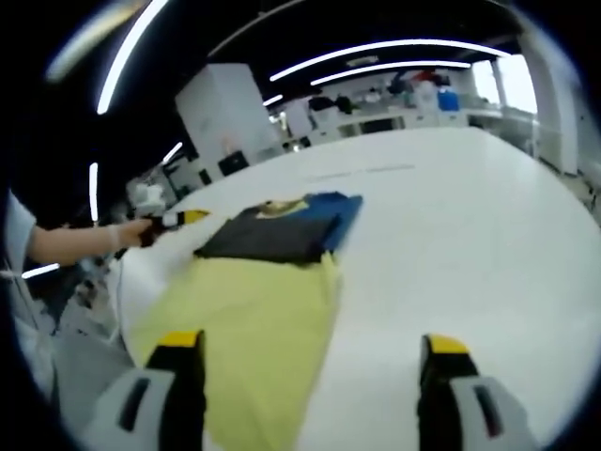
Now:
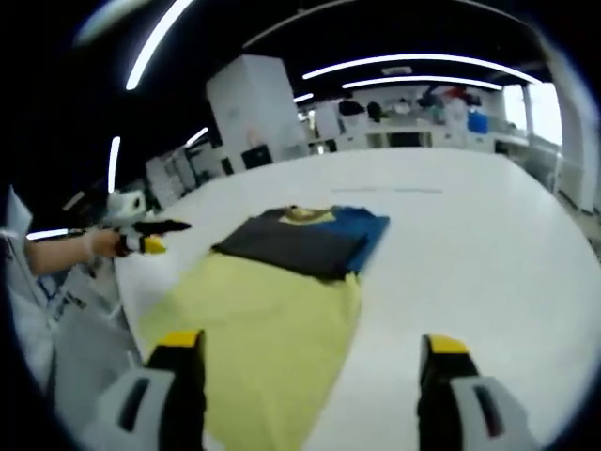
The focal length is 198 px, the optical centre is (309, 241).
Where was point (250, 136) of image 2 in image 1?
[224, 145]
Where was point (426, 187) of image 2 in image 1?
[399, 164]
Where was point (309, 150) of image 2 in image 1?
[284, 150]
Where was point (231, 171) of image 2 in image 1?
[209, 181]
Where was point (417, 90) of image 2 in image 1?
[385, 78]
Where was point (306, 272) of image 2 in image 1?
[283, 259]
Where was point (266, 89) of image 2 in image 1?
[235, 96]
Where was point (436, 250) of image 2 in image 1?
[413, 220]
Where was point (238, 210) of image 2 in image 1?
[218, 216]
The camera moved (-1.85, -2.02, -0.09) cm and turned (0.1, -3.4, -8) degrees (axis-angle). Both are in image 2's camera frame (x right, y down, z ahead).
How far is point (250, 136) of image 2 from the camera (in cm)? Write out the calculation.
Same point in image 1: (224, 145)
Lens distortion: too large to triangulate
Depth: about 267.0 cm
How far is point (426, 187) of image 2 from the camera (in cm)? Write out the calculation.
Same point in image 1: (399, 164)
Lens distortion: too large to triangulate
Depth: about 40.8 cm
